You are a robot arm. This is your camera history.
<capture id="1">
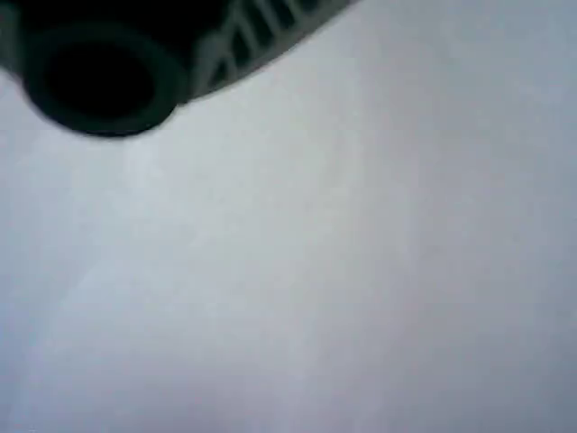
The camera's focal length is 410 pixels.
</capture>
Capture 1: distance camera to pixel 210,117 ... 19 cm.
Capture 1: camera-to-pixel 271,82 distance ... 19 cm.
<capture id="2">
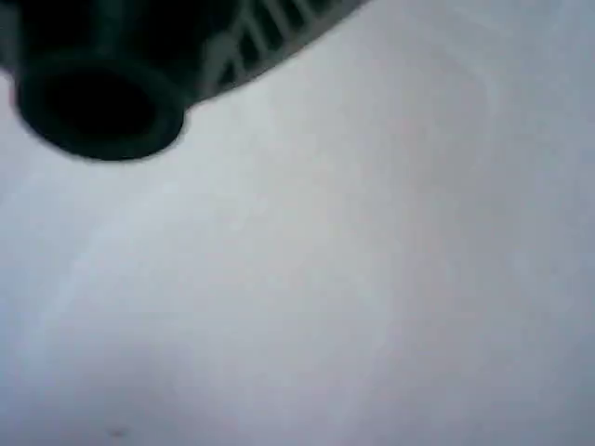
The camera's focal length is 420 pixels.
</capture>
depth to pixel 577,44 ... 16 cm.
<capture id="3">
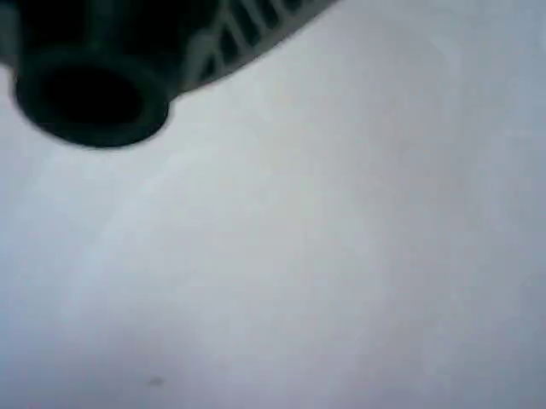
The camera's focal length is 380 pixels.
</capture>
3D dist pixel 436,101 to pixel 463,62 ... 2 cm.
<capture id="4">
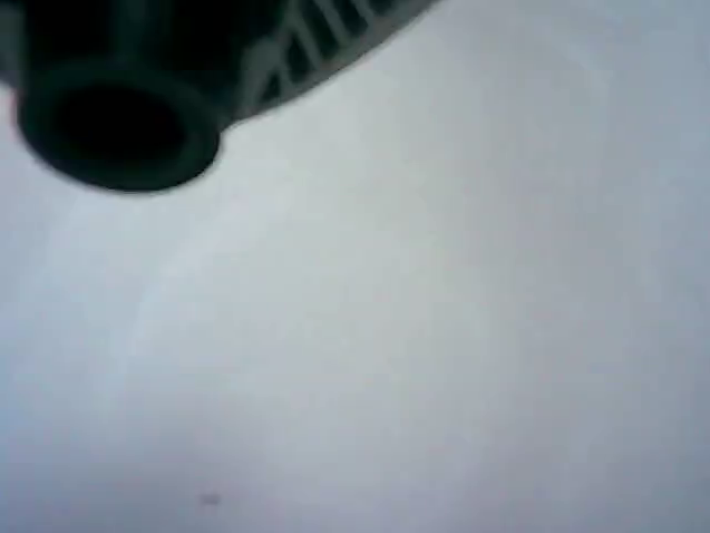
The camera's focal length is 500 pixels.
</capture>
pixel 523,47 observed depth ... 15 cm.
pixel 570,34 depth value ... 15 cm.
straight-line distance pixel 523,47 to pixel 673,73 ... 5 cm.
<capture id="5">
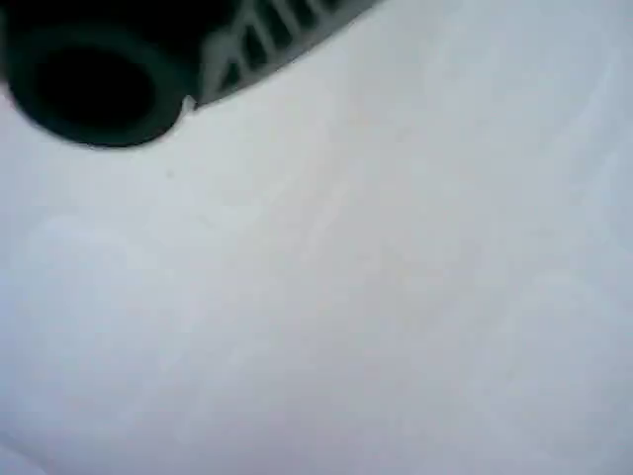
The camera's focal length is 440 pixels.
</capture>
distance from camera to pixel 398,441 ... 29 cm.
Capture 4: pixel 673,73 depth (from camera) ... 16 cm.
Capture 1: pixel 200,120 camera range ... 20 cm.
